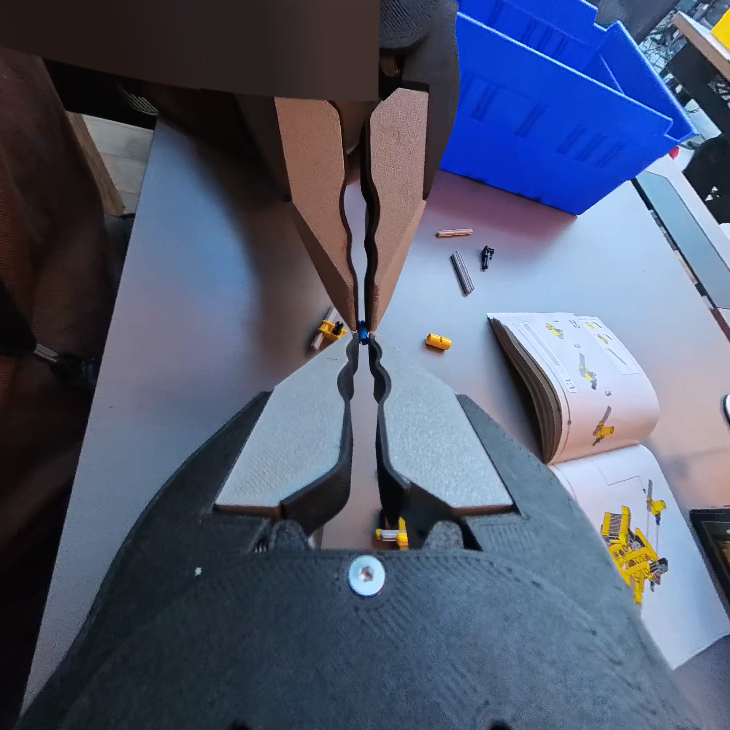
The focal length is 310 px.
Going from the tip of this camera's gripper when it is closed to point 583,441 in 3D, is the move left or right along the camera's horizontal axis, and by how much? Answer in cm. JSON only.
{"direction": "right", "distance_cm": 14.6}

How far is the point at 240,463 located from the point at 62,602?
0.116m

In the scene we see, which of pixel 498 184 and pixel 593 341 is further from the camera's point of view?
pixel 498 184

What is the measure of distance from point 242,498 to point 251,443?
0.015 meters

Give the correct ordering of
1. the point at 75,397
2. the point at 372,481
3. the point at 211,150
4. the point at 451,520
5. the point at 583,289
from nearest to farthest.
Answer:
the point at 451,520 < the point at 372,481 < the point at 75,397 < the point at 211,150 < the point at 583,289

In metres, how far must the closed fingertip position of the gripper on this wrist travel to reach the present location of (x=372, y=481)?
0.079

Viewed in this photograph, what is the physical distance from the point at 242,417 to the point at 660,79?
19.23 inches

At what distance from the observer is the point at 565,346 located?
226mm

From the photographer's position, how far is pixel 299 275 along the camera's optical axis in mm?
207

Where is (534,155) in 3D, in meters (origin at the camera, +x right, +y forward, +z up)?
(0.160, 0.289, 0.198)

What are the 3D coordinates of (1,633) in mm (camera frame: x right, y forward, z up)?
(-218, 183, -161)

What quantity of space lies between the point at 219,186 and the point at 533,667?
27.3 cm

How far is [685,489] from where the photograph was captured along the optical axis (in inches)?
9.35

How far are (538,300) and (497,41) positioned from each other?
0.188 metres

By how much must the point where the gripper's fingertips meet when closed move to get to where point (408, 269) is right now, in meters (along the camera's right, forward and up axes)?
(0.035, 0.089, 0.061)

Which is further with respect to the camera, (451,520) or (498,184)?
(498,184)

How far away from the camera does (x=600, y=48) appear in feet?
1.194

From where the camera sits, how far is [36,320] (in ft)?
0.572

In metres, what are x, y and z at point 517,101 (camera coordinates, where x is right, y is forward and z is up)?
(0.122, 0.246, 0.212)

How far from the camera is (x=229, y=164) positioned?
0.748 feet

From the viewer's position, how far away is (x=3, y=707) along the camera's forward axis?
179 millimetres

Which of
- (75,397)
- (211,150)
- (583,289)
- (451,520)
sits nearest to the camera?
(451,520)

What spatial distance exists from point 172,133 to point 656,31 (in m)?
6.789

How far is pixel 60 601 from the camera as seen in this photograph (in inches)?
4.55

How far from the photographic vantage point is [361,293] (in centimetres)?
22.0

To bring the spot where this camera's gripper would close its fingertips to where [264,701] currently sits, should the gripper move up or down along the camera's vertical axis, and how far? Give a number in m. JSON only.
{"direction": "down", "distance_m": 0.056}
